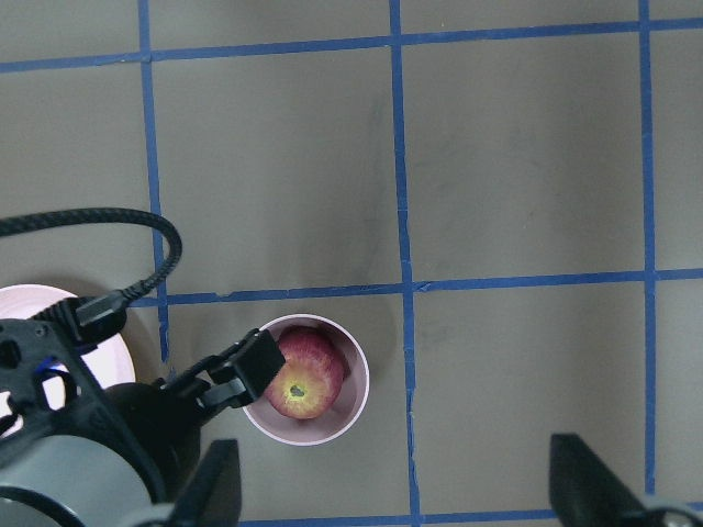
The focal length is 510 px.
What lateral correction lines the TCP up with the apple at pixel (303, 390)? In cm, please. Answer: left: 6 centimeters
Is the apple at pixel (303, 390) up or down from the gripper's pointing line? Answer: down
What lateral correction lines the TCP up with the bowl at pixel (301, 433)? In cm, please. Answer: left: 6 centimeters
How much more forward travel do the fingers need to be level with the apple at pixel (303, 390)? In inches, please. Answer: about 11 inches
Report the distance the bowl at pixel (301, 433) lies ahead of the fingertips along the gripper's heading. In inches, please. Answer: about 12 inches
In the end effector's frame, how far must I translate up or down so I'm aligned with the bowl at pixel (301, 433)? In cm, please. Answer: down: 13 centimeters
